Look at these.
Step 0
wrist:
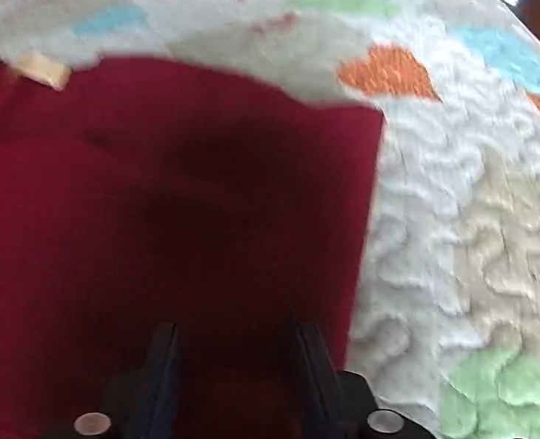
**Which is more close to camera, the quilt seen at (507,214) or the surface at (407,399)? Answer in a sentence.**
From the camera's viewpoint, the closer of the quilt seen at (507,214) and the surface at (407,399) is the surface at (407,399).

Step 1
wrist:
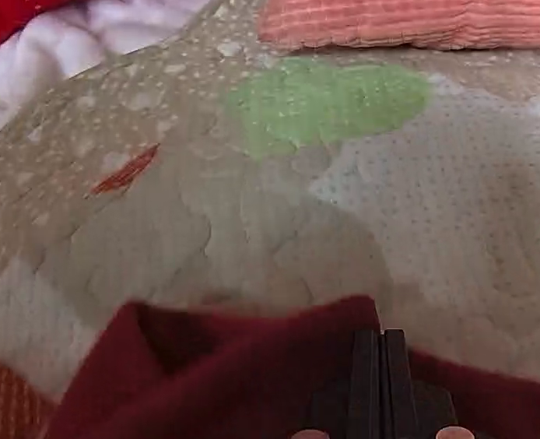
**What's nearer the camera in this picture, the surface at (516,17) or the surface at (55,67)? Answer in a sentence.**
Of the surface at (516,17) and the surface at (55,67), the lower depth value goes to the surface at (516,17).

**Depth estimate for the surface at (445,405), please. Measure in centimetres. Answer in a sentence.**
The distance between the lens and the surface at (445,405) is 7.8 cm.

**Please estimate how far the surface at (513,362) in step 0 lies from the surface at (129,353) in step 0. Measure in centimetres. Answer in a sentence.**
The Euclidean distance from the surface at (513,362) in step 0 to the surface at (129,353) in step 0 measures 13.7 cm.

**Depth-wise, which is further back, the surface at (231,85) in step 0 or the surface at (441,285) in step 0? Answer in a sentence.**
Of the pair the surface at (231,85) in step 0 and the surface at (441,285) in step 0, the one farther out is the surface at (231,85) in step 0.

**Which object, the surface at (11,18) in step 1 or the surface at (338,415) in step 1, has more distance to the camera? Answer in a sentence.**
Between the surface at (11,18) in step 1 and the surface at (338,415) in step 1, the object deeper in the scene is the surface at (11,18) in step 1.

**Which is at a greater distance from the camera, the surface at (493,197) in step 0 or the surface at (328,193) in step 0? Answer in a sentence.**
As for the surface at (493,197) in step 0 and the surface at (328,193) in step 0, the farther away is the surface at (493,197) in step 0.

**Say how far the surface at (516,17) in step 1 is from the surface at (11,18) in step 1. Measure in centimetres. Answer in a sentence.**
As the crow flies, the surface at (516,17) in step 1 to the surface at (11,18) in step 1 is 32.3 cm.

